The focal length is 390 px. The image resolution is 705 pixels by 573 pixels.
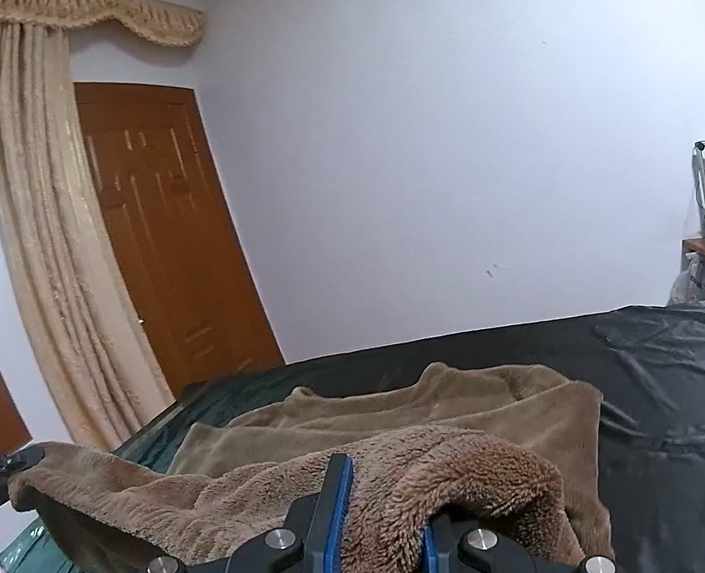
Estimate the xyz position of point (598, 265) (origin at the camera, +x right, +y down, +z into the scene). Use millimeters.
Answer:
(1083, -142, 1501)

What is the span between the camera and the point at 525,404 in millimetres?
338

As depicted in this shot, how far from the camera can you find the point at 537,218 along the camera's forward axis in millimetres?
1576

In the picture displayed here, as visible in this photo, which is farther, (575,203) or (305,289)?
(305,289)

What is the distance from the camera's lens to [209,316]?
1925 mm

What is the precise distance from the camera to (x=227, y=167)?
2.173m

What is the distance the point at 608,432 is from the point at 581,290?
150.7cm

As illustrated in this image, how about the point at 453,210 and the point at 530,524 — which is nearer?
the point at 530,524

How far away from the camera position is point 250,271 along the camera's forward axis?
7.493ft

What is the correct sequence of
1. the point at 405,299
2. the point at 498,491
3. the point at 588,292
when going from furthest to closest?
the point at 405,299 > the point at 588,292 > the point at 498,491

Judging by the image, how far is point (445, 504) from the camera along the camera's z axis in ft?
0.266

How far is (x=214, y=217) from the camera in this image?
2108 mm

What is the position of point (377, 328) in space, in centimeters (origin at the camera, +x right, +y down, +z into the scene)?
(13.1, 21.6, 202.7)

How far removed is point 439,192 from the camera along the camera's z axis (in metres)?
1.735

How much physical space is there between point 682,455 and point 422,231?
164.7cm

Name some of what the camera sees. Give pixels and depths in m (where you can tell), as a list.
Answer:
- garment (439, 411)
- door (155, 234): 1.701 m

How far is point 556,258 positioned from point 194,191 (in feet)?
6.087

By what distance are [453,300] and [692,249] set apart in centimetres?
118.0
